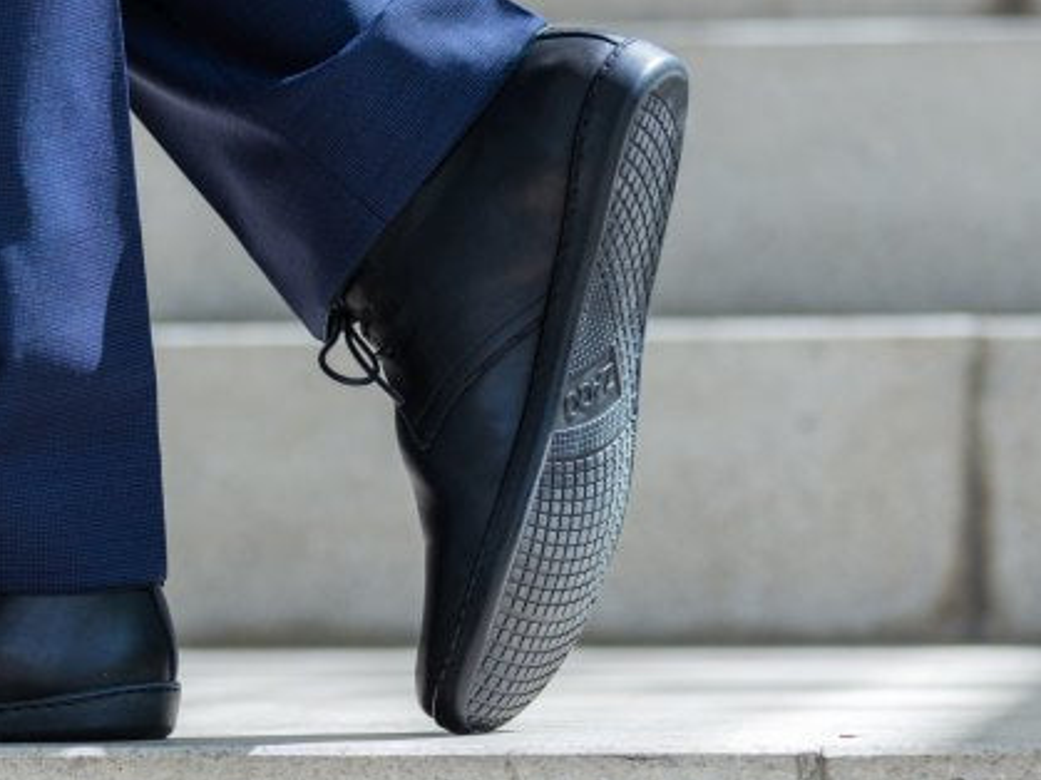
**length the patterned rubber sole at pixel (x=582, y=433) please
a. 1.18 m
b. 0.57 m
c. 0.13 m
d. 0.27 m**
d. 0.27 m

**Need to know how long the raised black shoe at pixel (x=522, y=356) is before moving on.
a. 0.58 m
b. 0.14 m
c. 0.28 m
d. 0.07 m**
c. 0.28 m

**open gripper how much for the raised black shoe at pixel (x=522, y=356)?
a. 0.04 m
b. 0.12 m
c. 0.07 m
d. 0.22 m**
b. 0.12 m

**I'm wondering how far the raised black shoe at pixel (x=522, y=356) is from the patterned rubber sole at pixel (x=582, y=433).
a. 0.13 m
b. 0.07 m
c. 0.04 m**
c. 0.04 m

